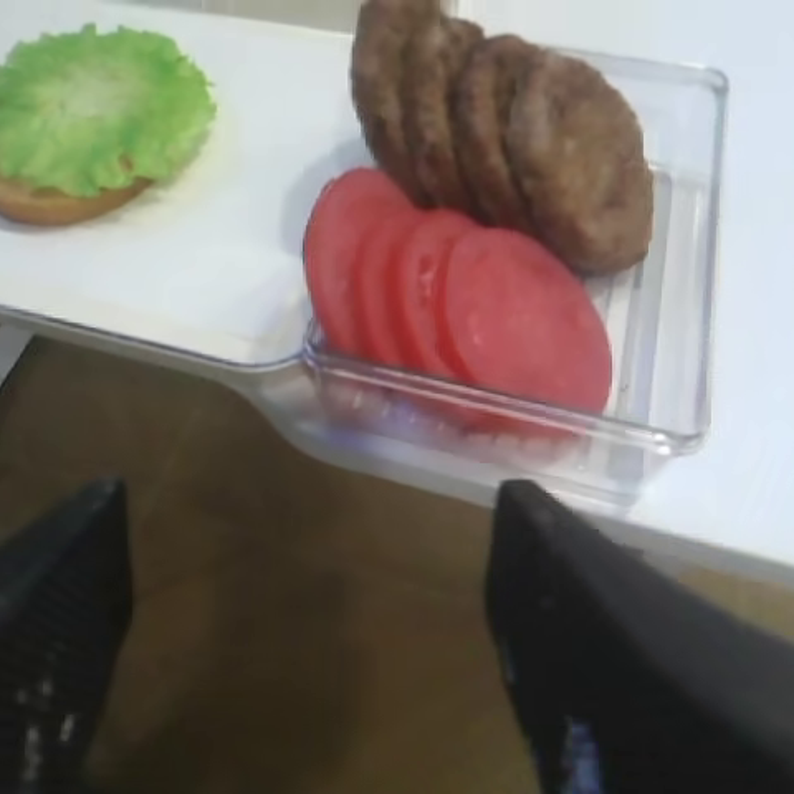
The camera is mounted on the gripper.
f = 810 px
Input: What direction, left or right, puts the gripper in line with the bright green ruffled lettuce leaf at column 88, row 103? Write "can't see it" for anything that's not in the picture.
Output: left
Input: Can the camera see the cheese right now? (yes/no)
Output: no
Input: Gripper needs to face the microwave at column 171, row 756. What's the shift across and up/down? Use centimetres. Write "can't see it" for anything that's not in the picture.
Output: can't see it
